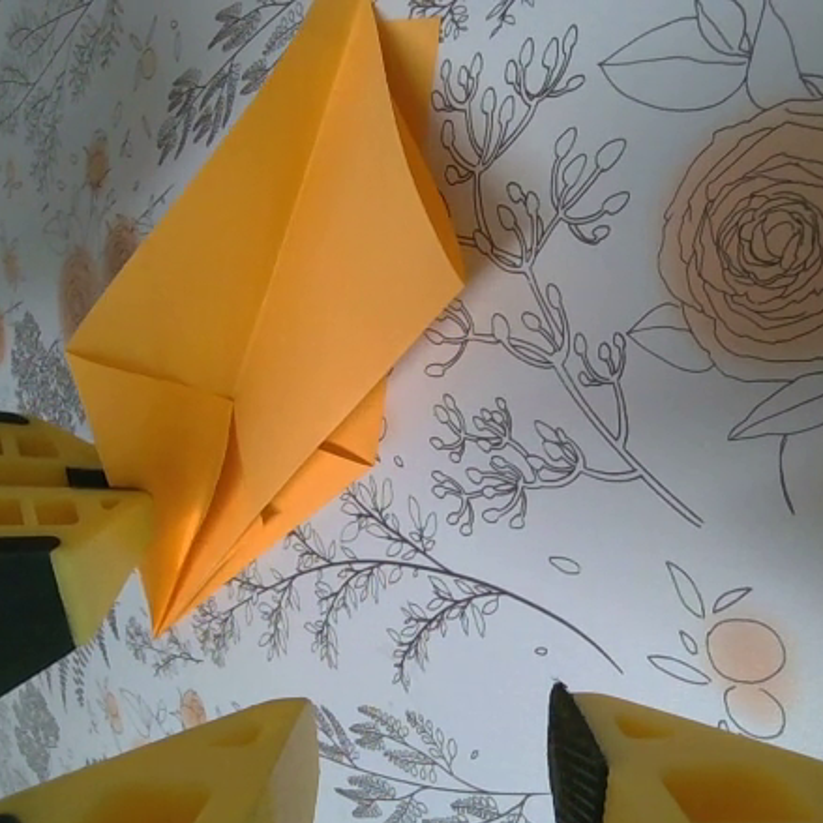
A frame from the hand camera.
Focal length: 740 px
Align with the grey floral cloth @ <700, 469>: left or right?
right

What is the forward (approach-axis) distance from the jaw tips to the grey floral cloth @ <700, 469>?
3.9cm

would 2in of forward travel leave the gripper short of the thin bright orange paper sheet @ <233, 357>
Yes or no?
yes

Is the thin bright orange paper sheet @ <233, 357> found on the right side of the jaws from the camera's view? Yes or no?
no

